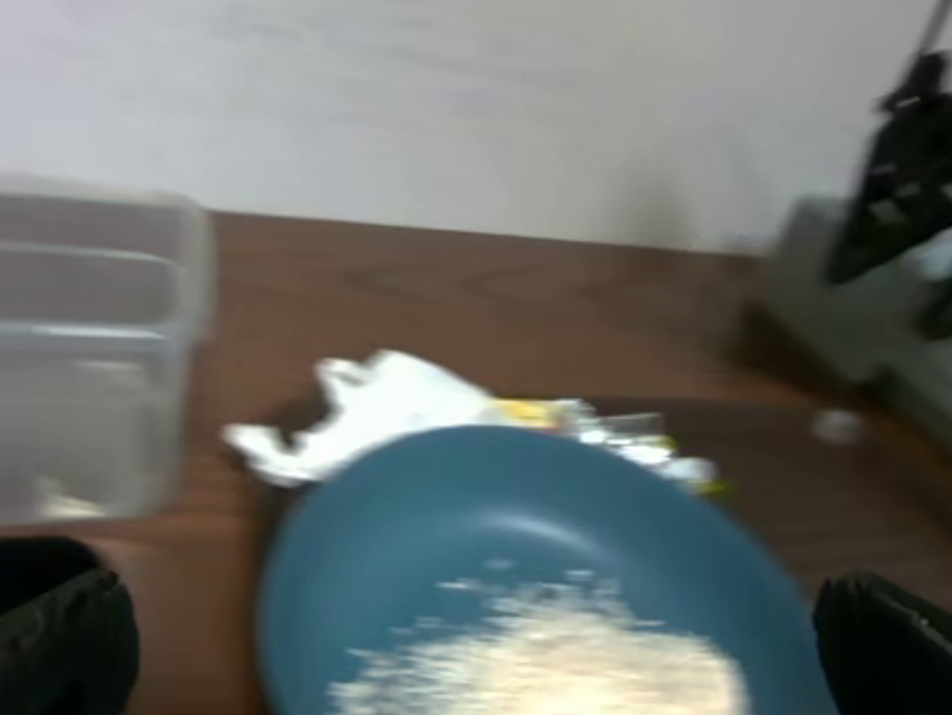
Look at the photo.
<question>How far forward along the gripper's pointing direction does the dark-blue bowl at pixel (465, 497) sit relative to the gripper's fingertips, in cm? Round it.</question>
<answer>Approx. 20 cm.</answer>
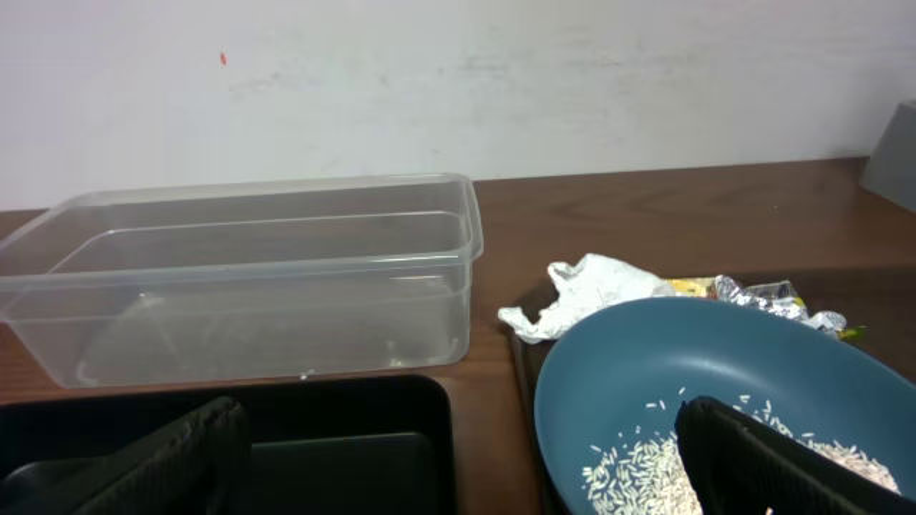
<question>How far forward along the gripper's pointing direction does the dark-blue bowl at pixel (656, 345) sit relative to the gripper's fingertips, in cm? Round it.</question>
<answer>Approx. 18 cm.</answer>
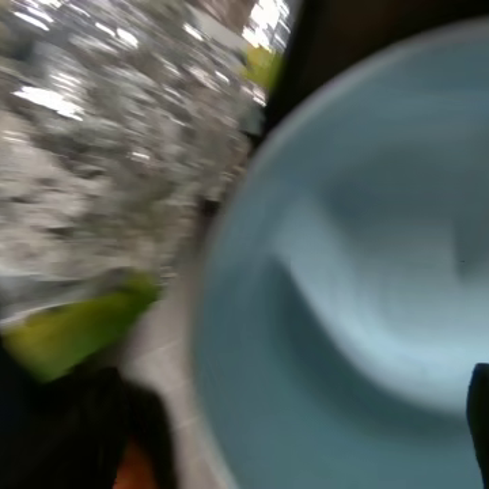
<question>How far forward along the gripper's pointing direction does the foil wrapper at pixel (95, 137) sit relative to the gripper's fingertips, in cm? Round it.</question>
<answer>Approx. 3 cm.</answer>
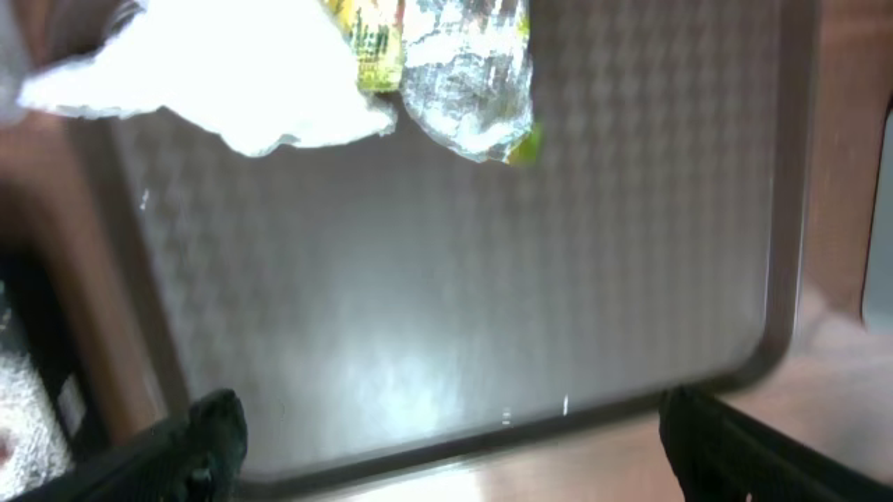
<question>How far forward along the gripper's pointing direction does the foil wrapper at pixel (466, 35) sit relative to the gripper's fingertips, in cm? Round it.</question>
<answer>Approx. 18 cm.</answer>
